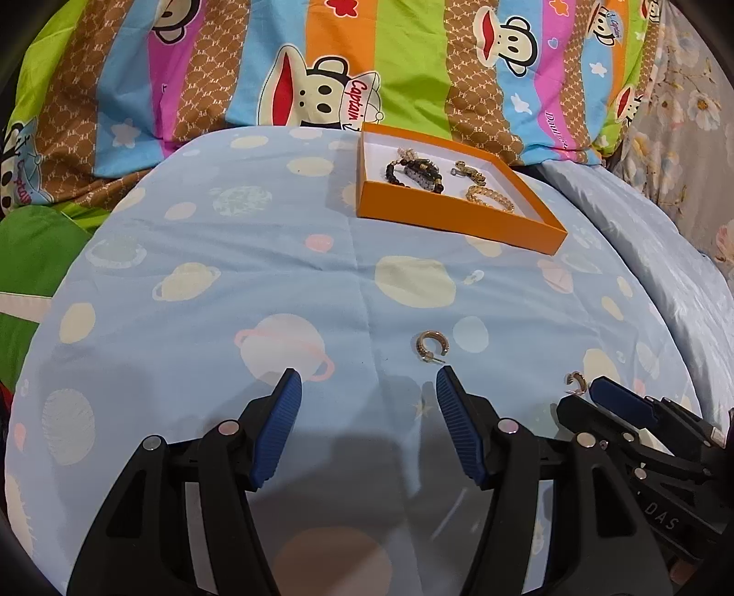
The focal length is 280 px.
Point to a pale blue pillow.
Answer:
(664, 256)

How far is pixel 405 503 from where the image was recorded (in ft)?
0.311

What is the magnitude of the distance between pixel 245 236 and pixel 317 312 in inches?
3.29

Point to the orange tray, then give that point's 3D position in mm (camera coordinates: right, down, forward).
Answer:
(452, 215), at (69, -66, 215)

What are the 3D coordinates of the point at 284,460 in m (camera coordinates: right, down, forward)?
(-0.034, 0.067, 0.100)

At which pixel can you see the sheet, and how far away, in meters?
(229, 256), 0.168 meters

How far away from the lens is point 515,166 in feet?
1.505

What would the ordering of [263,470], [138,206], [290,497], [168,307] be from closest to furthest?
[263,470] → [290,497] → [168,307] → [138,206]

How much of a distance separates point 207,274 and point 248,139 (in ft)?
0.845

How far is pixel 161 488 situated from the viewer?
0.146ft

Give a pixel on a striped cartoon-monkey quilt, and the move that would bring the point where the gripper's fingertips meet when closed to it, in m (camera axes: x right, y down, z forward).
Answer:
(320, 68), offset (-0.076, -0.413, 0.220)

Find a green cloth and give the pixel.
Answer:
(27, 256)

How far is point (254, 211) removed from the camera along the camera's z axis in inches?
8.00

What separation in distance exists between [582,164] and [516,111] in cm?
31.2

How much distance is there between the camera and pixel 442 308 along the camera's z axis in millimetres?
169

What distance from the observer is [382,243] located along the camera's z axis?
0.657 ft

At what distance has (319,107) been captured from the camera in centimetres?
37.2

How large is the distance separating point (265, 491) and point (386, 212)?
0.198m

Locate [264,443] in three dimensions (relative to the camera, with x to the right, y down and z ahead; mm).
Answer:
(-31, 44, 73)

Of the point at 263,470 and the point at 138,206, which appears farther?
the point at 138,206

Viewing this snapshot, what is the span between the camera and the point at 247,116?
359 mm

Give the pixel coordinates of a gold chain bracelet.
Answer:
[488,197]
